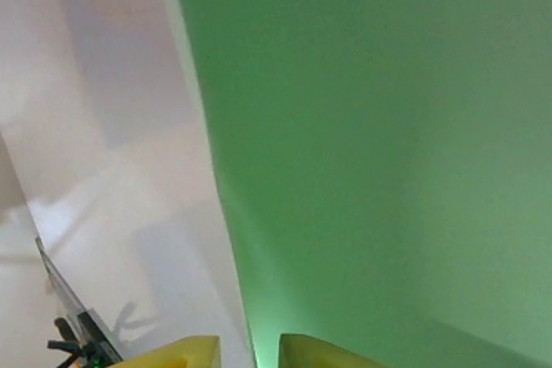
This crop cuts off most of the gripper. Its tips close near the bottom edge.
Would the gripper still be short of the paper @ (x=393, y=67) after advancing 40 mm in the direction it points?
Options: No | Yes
No
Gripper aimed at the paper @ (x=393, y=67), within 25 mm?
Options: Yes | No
No
